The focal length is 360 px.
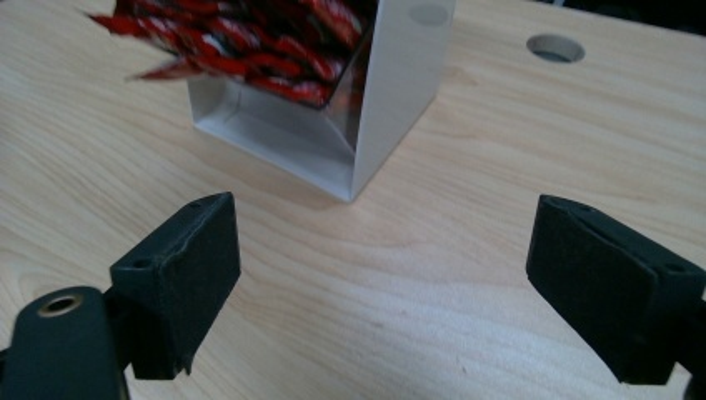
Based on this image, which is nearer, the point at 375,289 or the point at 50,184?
the point at 375,289

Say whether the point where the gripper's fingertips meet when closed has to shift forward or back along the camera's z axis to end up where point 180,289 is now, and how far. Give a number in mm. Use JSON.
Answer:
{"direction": "back", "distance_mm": 42}

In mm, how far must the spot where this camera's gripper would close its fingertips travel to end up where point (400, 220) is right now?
101

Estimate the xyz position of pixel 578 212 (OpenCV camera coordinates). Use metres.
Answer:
(0.052, 0.003, 0.083)

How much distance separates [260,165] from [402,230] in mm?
103

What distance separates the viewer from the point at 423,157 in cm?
24.3

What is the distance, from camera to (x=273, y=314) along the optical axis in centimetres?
17.9

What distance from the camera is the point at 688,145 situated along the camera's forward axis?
247mm

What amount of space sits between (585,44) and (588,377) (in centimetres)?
30.1

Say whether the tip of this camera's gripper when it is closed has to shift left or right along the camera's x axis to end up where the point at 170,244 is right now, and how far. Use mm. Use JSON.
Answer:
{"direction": "left", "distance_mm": 44}

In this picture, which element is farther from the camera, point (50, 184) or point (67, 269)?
point (50, 184)

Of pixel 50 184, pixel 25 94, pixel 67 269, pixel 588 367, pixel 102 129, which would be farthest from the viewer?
pixel 25 94

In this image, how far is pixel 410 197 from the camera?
0.727 feet

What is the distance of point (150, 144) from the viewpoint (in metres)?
0.26

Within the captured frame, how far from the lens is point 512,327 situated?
17.3cm

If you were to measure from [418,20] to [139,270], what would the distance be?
181 millimetres

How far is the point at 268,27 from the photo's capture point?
0.16 m

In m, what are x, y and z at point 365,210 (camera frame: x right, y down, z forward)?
(0.008, 0.006, 0.216)

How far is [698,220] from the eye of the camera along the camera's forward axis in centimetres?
20.9

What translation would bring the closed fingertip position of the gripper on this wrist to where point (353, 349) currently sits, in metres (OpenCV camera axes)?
(-0.008, 0.061, 0.056)

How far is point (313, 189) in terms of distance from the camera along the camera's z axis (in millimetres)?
227

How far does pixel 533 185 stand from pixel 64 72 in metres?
0.39

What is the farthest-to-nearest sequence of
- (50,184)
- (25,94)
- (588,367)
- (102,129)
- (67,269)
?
(25,94) > (102,129) > (50,184) > (67,269) > (588,367)

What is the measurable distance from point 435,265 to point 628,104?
0.22m

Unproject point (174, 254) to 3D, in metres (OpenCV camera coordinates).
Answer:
(-0.034, 0.010, 0.069)

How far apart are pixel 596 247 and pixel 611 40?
14.10 inches

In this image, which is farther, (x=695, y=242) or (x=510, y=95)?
(x=510, y=95)
